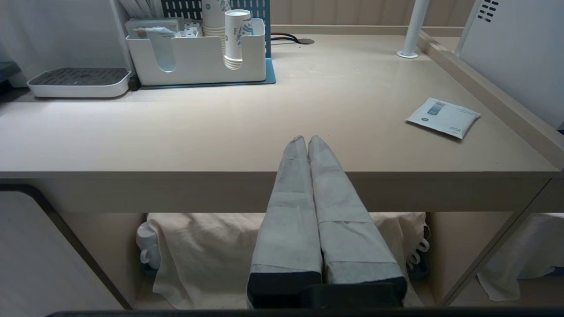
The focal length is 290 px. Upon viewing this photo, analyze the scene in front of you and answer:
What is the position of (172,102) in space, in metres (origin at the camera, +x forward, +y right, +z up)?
(0.582, -0.218, 0.123)

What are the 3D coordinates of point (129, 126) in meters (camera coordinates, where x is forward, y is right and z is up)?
(0.516, -0.272, 0.066)

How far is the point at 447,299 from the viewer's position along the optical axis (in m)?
0.730

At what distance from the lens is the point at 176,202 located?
46.8 centimetres

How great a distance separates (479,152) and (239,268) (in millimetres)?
607

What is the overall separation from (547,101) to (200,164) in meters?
0.601

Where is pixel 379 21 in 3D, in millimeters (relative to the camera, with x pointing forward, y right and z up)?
(943, 326, 469)

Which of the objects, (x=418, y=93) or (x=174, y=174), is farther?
(x=418, y=93)

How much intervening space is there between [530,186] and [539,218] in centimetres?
34.2

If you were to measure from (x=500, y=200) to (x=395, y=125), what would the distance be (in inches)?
8.39

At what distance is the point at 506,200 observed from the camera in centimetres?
47.7

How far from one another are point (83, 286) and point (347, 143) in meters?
0.652

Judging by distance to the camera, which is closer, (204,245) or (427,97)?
(427,97)

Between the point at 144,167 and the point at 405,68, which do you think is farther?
the point at 405,68

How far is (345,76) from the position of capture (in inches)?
26.84

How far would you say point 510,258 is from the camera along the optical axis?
753 mm

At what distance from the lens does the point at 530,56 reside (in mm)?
528

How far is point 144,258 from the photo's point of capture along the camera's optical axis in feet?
2.355

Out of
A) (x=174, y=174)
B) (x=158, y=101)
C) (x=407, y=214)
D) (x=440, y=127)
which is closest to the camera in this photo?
(x=174, y=174)

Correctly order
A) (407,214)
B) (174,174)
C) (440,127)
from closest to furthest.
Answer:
(174,174), (440,127), (407,214)

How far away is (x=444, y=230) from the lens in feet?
2.328

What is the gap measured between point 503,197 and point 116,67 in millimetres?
805

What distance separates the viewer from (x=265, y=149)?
0.461 m
